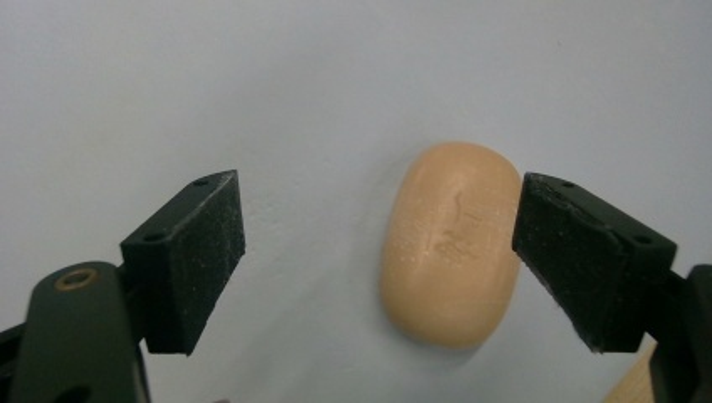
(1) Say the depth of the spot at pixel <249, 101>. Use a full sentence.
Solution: In this image, the depth of the spot at pixel <249, 101> is roughly 20.3cm.
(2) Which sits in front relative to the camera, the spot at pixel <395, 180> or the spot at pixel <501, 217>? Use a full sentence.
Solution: When the spot at pixel <395, 180> and the spot at pixel <501, 217> are compared by distance to the camera, the closer is the spot at pixel <501, 217>.
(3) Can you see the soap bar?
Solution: Yep.
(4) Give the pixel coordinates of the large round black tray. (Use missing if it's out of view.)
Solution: missing
